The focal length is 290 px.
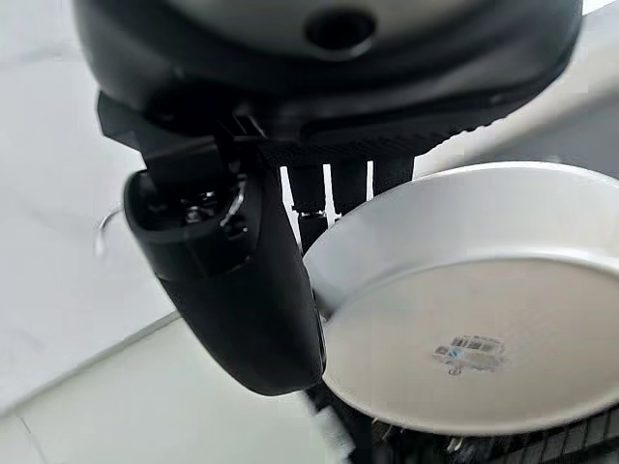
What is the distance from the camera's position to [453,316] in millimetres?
106

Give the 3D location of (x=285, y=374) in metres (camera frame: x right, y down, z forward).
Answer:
(-0.006, 0.036, 0.077)

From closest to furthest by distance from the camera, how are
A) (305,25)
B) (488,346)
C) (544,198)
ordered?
(305,25), (544,198), (488,346)

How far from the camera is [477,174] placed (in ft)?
0.280

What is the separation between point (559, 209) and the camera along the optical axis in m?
0.083

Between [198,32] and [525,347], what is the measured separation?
145mm

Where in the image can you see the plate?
(473, 308)

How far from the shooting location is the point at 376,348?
122mm

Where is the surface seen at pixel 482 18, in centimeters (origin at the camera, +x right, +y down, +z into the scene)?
(2.3, -3.0, 3.9)

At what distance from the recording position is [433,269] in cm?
9.0

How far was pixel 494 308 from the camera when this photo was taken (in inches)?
4.00

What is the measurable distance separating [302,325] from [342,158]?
0.044 metres

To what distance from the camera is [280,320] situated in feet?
0.222

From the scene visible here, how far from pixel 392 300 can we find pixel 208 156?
0.076 metres

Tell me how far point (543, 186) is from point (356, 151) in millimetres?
57

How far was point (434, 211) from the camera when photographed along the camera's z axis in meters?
0.088

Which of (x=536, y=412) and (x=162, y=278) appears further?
(x=536, y=412)
